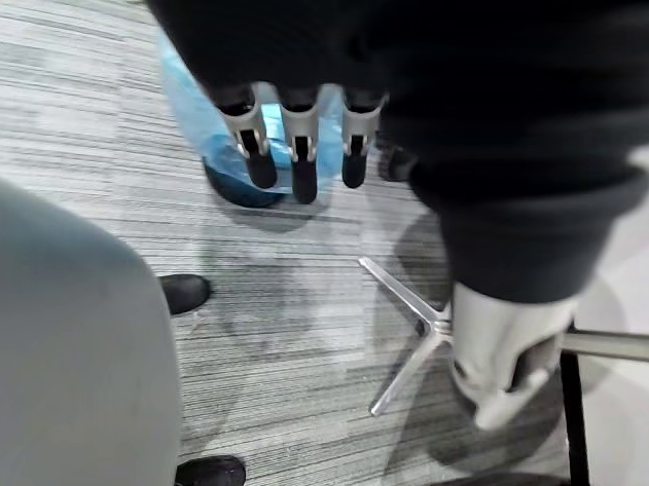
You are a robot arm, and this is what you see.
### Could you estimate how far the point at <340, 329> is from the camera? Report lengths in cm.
62.3 cm

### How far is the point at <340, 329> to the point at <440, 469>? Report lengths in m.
0.385 m

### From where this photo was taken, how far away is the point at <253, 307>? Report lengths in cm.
56.5 cm

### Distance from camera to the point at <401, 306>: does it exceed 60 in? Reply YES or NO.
NO

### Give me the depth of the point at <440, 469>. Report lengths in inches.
25.6 in

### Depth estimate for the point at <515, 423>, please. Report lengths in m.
0.740 m

